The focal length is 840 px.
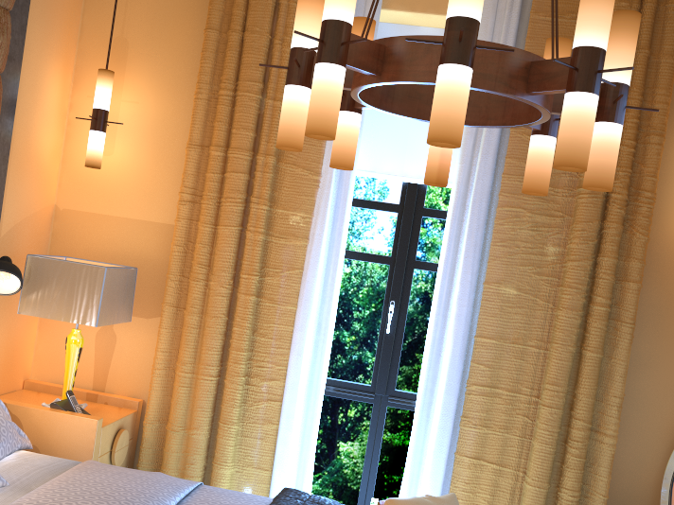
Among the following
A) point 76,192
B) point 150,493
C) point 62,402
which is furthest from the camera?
point 76,192

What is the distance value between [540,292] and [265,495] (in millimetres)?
1797

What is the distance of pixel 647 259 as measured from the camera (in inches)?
175

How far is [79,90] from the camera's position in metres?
4.75

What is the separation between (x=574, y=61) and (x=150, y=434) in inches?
122

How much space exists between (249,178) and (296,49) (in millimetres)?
1841

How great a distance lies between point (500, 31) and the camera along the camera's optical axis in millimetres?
4424

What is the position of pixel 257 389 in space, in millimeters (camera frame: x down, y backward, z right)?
(735, -4463, -425)

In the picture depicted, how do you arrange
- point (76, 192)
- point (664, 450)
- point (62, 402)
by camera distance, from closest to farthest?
point (62, 402) → point (664, 450) → point (76, 192)

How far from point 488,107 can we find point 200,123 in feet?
6.63

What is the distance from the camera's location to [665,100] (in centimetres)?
426

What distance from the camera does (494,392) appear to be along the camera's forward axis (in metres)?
4.35

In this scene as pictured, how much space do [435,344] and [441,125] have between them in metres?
2.44

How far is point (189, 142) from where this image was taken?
176 inches

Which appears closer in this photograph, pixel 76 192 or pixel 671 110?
pixel 671 110

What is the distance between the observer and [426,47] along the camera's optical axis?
238 centimetres

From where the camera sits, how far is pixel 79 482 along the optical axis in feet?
10.4

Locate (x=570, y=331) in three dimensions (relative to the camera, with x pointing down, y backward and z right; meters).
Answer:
(0.39, -4.24, 1.15)

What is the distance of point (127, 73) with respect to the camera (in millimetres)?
4729

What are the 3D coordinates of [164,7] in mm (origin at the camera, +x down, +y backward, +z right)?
(-1377, -4720, -971)

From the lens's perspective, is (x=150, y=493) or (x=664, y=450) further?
(x=664, y=450)

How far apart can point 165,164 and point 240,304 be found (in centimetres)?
94
